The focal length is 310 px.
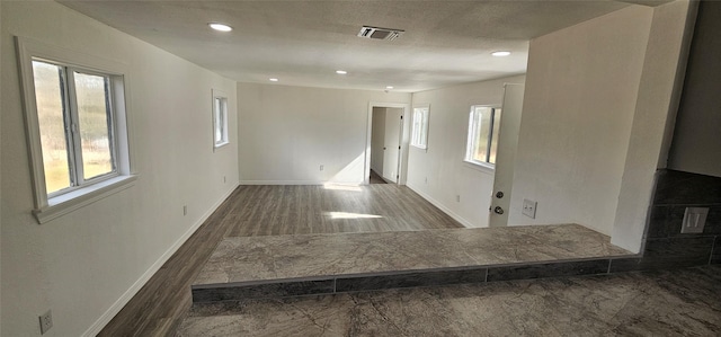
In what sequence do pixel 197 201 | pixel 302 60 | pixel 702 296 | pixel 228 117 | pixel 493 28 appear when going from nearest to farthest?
pixel 702 296, pixel 493 28, pixel 302 60, pixel 197 201, pixel 228 117

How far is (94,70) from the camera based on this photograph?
215cm

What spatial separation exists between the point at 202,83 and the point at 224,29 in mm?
2502

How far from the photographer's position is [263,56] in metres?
3.28

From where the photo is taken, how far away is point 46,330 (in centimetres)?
173

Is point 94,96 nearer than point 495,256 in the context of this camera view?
No

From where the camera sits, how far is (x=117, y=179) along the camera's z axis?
96.0 inches

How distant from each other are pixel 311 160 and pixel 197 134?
3110mm

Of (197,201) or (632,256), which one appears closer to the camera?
(632,256)

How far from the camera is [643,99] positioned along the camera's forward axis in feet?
4.58

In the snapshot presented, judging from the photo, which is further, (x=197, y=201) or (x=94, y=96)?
(x=197, y=201)

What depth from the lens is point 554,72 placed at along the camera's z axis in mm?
2029

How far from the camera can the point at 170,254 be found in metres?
3.36

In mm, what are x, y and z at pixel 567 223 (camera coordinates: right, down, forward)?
(1283, 343, 1905)

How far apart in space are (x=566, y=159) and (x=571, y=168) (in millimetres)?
68

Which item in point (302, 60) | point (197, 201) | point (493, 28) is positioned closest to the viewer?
point (493, 28)

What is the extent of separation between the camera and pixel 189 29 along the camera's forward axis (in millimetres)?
2281

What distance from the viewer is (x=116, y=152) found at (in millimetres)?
2543

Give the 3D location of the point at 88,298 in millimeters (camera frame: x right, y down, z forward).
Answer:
(-1836, 874, 2072)

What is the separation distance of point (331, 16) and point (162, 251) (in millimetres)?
2922

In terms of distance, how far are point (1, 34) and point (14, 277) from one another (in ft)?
3.85

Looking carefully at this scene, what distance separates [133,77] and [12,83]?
1.20 m

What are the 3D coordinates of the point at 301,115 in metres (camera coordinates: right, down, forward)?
(-1.33, -1.19, 6.89)
